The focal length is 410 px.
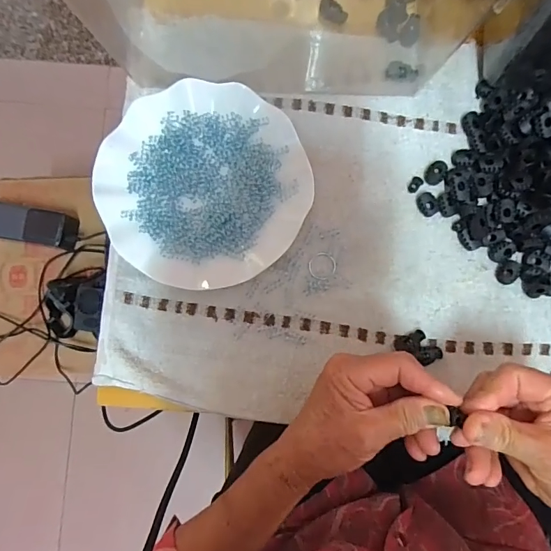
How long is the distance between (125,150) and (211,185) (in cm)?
8.2

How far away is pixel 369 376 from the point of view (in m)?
0.29

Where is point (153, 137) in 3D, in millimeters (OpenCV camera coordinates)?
(-111, -125, 374)

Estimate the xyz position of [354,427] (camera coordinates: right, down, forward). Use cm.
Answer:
(5.4, 10.3, 27.8)

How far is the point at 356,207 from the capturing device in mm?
382

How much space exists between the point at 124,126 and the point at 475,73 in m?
0.33

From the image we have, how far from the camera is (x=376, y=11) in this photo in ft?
1.28

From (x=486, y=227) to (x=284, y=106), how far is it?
0.710 feet

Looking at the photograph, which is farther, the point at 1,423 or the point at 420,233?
the point at 1,423

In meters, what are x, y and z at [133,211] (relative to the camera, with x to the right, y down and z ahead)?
(-0.127, -0.057, 0.369)

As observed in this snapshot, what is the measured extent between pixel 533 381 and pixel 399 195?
18.9 centimetres

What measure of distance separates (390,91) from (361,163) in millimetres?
77

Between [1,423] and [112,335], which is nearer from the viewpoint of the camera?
[112,335]

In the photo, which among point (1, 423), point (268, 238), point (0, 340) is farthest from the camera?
point (1, 423)

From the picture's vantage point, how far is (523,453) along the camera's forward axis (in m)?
0.27

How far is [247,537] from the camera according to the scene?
1.010ft

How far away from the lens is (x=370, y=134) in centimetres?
38.8

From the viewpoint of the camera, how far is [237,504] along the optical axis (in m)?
0.31

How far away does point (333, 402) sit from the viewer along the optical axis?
0.948 feet

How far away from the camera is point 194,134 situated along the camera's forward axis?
378mm

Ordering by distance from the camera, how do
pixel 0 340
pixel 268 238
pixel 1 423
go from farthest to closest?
pixel 1 423 > pixel 0 340 > pixel 268 238

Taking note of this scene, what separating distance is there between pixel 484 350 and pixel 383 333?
9.1 cm

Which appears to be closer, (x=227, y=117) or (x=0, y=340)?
(x=227, y=117)
